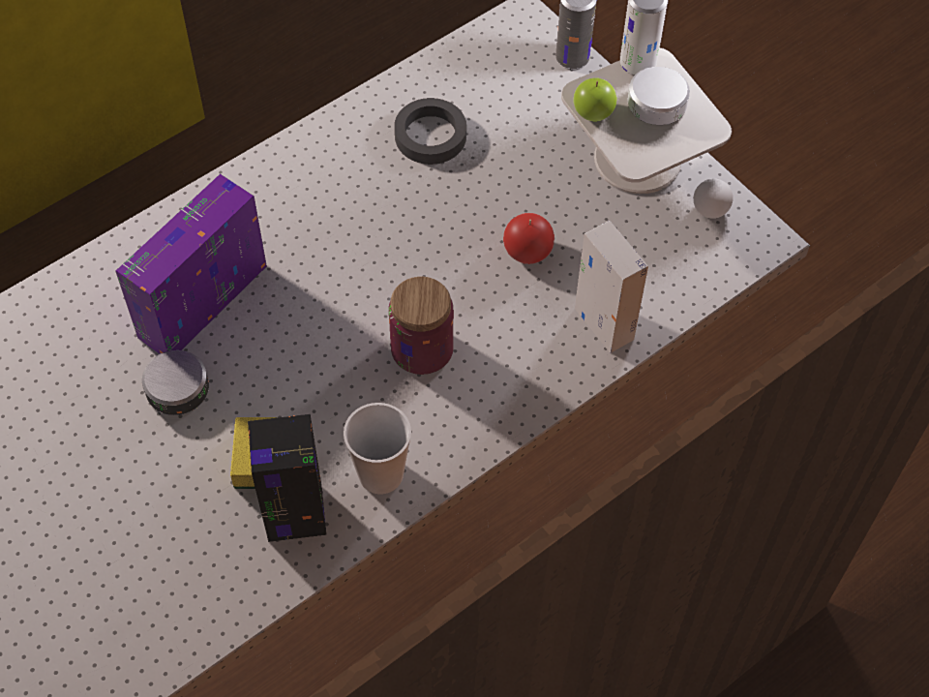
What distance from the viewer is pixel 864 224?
10.650 feet

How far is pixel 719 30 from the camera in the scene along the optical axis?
3.533 metres

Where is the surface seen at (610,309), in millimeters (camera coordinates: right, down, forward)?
(192, -52, 2006)

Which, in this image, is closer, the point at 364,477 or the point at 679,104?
the point at 364,477

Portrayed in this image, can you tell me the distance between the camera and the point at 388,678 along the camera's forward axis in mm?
1385

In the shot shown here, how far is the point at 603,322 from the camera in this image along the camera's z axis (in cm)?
204.9

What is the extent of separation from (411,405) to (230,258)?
314 millimetres

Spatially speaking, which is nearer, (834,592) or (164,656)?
(164,656)

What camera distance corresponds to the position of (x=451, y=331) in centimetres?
201.1

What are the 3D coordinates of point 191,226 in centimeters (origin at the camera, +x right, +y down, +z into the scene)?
(-35.6, -16.0, 198.1)

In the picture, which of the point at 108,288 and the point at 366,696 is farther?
the point at 108,288

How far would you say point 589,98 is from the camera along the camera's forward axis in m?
2.107

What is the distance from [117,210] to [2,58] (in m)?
0.475

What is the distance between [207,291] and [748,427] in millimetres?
809

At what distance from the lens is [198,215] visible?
1.990 metres

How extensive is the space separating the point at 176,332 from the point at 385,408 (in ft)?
1.079

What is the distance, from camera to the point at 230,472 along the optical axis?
1939 millimetres
